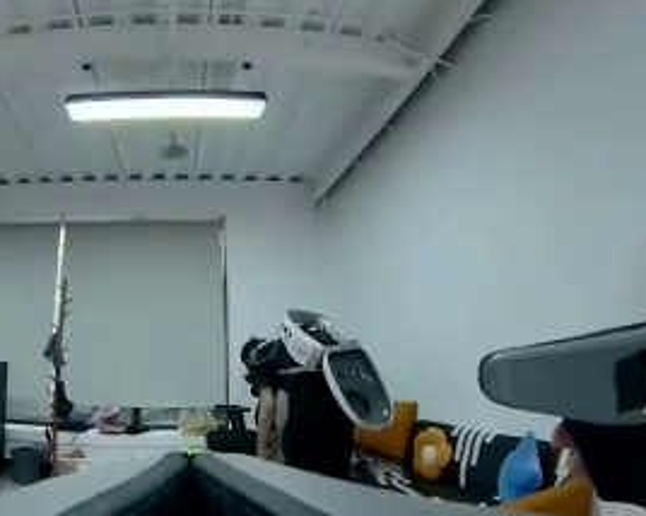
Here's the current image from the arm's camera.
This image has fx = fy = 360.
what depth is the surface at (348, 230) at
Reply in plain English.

Close to 3.51 m.

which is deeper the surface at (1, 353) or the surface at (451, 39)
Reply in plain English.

The surface at (1, 353), it's more distant.

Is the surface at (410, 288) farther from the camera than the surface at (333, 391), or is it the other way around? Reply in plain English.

The surface at (410, 288), it's more distant.

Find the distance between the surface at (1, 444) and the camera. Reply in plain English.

It's about 2.04 m away.

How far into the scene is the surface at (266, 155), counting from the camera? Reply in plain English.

The surface at (266, 155) sits about 3.42 m away.

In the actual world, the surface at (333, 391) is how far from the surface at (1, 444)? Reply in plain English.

My estimate is 2.90 m.

